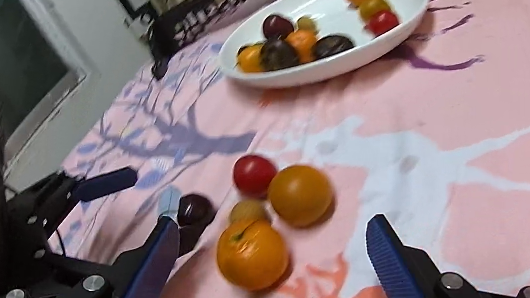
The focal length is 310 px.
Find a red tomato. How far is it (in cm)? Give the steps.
Pixel: (252, 173)
Opposite edges: (243, 193), (261, 157)
Size in the image = √((261 − 243)² + (193 − 157)²) = 40 px
Real size ≈ 2.8 cm
Depth = focal length × real size / size in the image = 310 × 2.8 / 40 = 21.7 cm
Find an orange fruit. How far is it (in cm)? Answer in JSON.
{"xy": [252, 252], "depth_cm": 14.9}
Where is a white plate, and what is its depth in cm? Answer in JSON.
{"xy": [322, 0], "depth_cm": 41.2}
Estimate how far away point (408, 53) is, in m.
0.26
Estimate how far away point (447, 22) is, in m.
0.26
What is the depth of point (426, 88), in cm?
21.7
